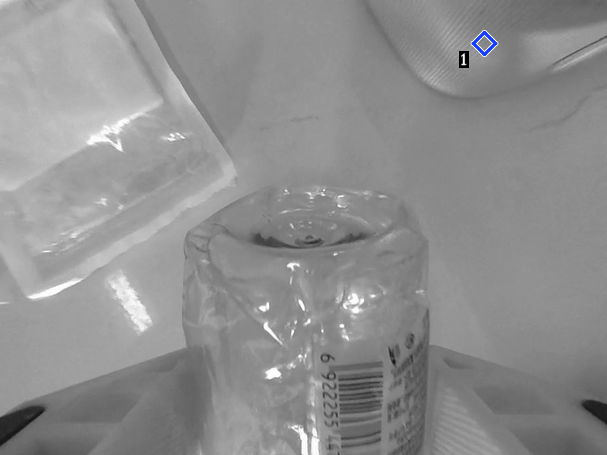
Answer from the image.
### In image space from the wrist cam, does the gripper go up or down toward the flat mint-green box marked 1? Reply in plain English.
It's up.

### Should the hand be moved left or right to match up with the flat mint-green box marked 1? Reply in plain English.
Right, judging by the image.

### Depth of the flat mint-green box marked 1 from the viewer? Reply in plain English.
Roughly 10.8 cm from the viewpoint.

